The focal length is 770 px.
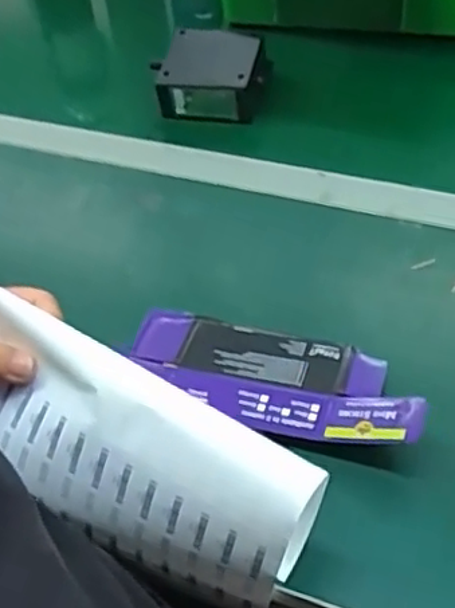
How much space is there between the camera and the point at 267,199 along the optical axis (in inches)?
24.57

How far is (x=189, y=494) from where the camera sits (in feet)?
1.247

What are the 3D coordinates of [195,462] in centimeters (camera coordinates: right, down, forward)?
(-1.6, 7.6, 37.4)

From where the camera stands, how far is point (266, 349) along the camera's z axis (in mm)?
494

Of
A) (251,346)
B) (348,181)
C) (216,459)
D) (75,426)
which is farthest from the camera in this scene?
(348,181)

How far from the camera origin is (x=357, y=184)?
2.043 feet

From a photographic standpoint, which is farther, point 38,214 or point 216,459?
point 38,214

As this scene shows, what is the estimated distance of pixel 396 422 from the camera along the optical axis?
43.9cm

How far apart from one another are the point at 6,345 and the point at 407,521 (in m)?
0.242

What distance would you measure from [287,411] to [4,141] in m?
0.397

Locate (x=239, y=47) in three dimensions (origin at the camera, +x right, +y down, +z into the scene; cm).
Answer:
(1.1, -23.1, 69.6)

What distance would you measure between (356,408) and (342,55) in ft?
1.406

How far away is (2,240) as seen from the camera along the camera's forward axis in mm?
760

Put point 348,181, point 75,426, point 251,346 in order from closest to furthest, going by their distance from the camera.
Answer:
point 75,426
point 251,346
point 348,181

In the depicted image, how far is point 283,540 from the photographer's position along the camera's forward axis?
36.1 centimetres

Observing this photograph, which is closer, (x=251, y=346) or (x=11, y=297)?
(x=11, y=297)

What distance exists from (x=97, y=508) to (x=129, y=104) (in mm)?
791

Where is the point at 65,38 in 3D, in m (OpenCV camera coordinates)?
(-0.223, -0.365, 1.061)

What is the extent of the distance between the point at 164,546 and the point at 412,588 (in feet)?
0.421

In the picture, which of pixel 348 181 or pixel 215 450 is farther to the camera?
pixel 348 181

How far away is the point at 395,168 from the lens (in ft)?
2.308

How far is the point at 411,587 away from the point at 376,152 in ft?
1.358

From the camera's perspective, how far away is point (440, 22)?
755mm
